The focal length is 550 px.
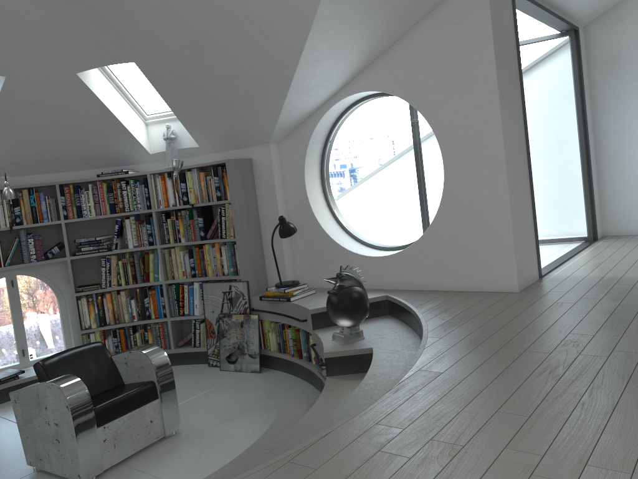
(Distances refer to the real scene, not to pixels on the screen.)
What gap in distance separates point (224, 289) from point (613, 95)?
4.88 metres

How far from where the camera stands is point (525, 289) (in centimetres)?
429

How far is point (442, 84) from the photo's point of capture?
4399mm

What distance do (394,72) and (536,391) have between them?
304 cm

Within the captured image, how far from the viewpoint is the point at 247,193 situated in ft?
18.2

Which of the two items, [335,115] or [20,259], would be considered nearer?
[335,115]

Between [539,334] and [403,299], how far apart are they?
4.75 ft

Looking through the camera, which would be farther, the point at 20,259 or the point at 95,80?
the point at 20,259

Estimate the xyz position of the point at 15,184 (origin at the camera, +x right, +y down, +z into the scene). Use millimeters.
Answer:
(-3138, -392, 5705)

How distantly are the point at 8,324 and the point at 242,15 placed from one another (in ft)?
96.5

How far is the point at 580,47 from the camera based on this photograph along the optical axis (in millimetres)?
6256

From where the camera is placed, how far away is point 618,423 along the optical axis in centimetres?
200

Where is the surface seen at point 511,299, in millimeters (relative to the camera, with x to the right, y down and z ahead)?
(1402, 559, 4028)

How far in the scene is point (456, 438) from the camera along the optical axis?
2.04 m

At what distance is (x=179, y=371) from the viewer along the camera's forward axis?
560 cm

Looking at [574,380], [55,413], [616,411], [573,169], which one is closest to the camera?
[616,411]

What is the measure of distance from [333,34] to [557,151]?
82.9ft

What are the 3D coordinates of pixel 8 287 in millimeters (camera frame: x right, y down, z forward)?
(-3225, 667, 5735)

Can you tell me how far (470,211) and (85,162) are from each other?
13.1ft

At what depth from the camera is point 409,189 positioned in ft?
81.3

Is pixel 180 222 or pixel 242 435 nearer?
pixel 242 435

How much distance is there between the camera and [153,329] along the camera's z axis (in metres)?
5.84

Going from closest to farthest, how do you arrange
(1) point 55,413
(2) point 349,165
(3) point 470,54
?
(1) point 55,413, (3) point 470,54, (2) point 349,165
